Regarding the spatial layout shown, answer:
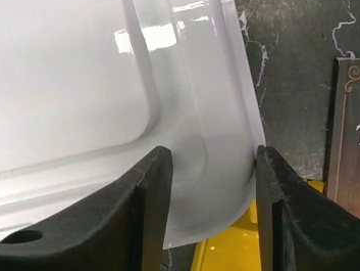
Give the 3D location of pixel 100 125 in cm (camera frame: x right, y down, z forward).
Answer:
(-2.6, -0.4, 15.0)

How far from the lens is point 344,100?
0.280 meters

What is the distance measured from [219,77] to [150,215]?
5.0cm

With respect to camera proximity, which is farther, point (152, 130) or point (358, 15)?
point (358, 15)

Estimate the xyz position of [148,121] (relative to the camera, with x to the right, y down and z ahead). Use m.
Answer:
(-0.010, -0.005, 0.148)

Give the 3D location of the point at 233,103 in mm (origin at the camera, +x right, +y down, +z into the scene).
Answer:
(18, -10, 144)

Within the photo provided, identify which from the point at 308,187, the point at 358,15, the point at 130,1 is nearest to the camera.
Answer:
the point at 308,187

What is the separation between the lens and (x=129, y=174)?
11.8cm

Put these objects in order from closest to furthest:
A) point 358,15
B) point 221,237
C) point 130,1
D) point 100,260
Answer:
point 100,260
point 130,1
point 221,237
point 358,15

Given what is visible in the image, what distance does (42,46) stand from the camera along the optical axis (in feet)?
0.476

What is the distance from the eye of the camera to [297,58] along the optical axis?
0.285m

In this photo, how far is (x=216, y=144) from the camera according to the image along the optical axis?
0.148m

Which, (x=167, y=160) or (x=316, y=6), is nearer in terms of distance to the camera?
(x=167, y=160)

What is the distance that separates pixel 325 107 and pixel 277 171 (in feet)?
0.637

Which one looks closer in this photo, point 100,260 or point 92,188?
point 100,260

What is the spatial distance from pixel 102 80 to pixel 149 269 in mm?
62

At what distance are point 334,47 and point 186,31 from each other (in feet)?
0.574

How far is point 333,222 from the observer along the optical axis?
7.9cm

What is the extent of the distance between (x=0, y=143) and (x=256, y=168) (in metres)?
0.085

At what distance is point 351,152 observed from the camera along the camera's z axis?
286mm

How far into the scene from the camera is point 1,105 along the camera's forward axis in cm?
15.1

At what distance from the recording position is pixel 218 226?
15.7 centimetres
